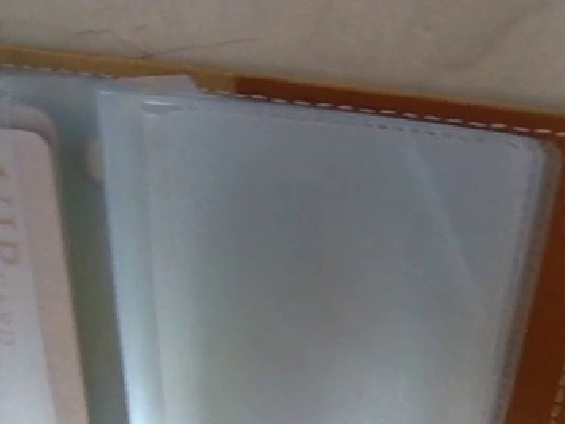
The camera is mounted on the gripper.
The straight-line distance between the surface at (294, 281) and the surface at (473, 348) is 1.2 in.
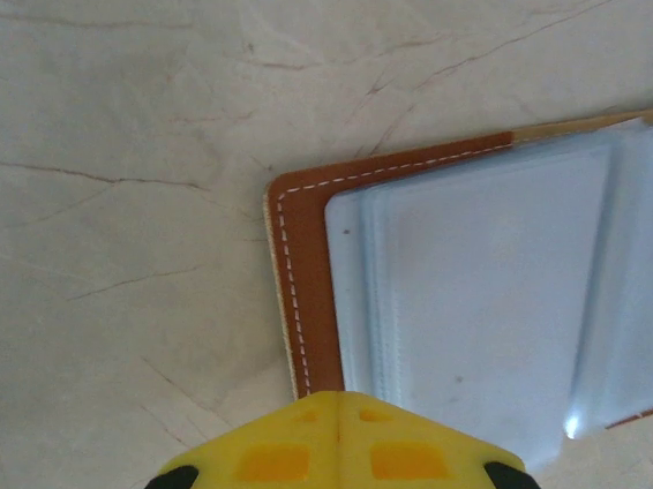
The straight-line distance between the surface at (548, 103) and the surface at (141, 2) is 3.4 in.
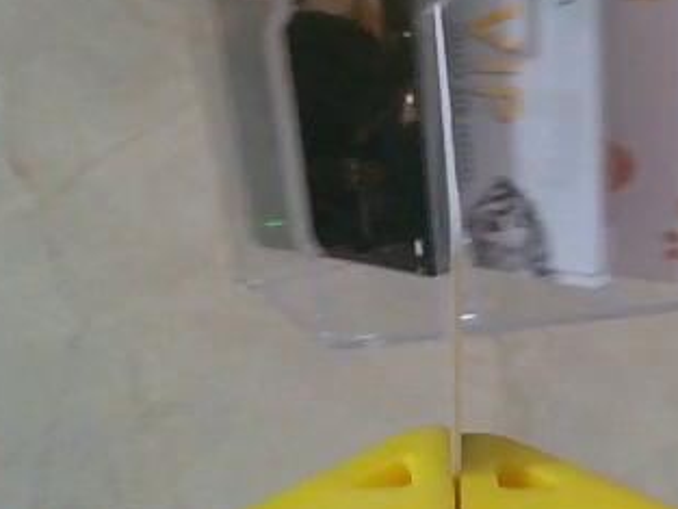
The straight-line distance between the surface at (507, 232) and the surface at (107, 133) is 4.0 in.
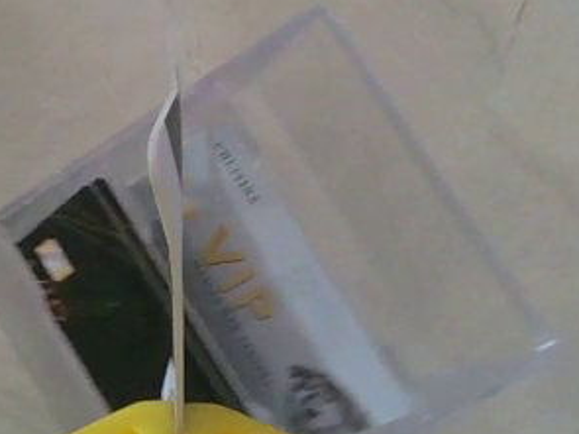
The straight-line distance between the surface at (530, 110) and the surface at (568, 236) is 1.7 in.
